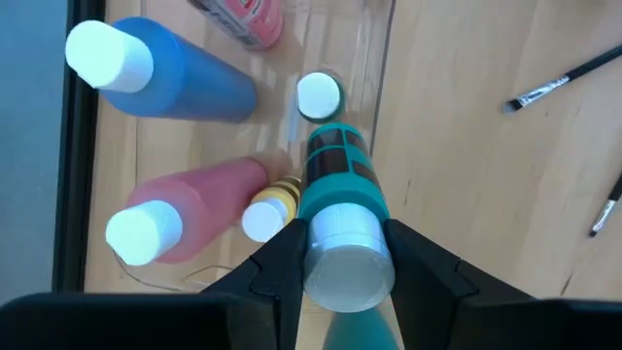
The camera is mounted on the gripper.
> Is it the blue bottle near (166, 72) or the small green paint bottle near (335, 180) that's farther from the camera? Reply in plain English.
The blue bottle is deeper.
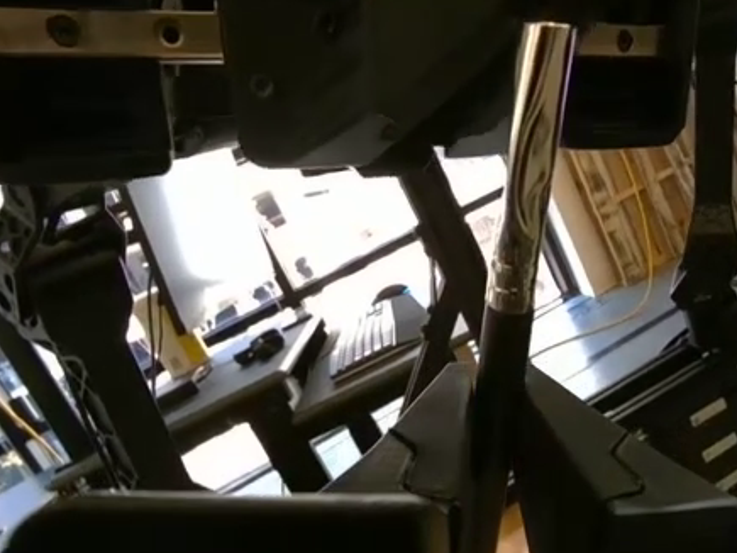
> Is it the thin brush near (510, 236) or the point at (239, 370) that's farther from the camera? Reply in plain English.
The point at (239, 370) is deeper.
